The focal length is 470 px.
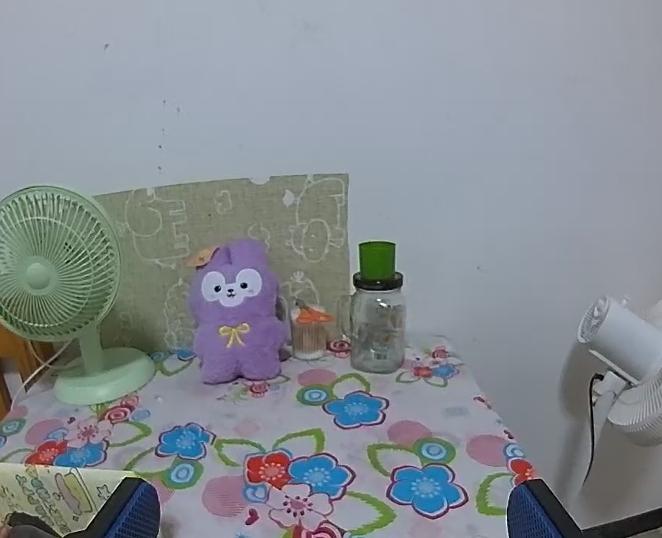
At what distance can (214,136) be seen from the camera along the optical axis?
0.731m

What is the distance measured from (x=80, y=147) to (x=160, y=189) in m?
0.167

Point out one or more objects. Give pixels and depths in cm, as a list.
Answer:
- plush toy (234,311): 67.8 cm

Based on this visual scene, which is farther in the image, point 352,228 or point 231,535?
point 352,228

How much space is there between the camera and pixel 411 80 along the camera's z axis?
73.1 centimetres

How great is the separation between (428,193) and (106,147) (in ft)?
1.778

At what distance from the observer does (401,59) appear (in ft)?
2.367

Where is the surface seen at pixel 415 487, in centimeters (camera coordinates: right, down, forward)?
(8.6, 21.7, 43.3)

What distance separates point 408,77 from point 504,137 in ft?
0.634

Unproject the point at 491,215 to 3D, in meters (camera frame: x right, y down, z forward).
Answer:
(0.279, -0.101, 0.794)

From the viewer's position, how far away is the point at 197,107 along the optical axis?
0.716m

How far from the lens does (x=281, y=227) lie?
77.7 cm

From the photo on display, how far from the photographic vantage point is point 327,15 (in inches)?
27.38

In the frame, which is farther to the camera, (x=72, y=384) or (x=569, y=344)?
(x=569, y=344)

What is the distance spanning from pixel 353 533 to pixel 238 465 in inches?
6.33

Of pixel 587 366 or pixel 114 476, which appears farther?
pixel 587 366

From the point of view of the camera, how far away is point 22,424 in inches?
22.03

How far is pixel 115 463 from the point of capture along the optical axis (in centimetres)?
47.9
